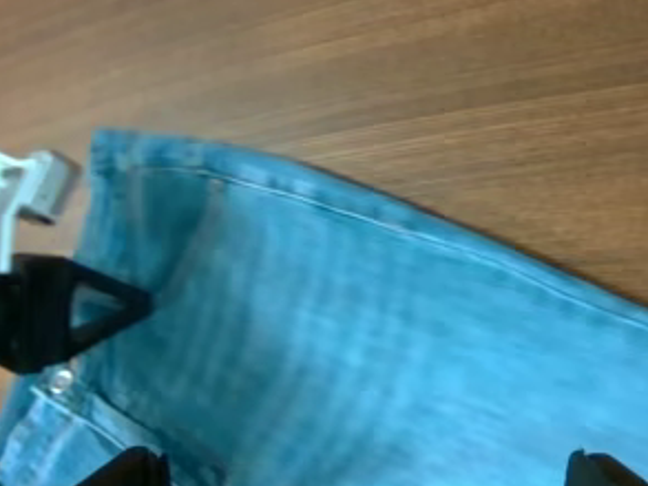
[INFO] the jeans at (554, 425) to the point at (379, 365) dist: 4.1 inches
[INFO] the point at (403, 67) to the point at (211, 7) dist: 6.6 inches
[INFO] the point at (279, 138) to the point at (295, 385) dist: 6.4 inches
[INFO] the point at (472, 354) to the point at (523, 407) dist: 1.6 inches
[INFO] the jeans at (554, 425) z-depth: 14.8 inches
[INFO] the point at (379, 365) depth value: 16.7 inches
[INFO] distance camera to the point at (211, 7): 20.8 inches
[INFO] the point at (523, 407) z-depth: 15.1 inches
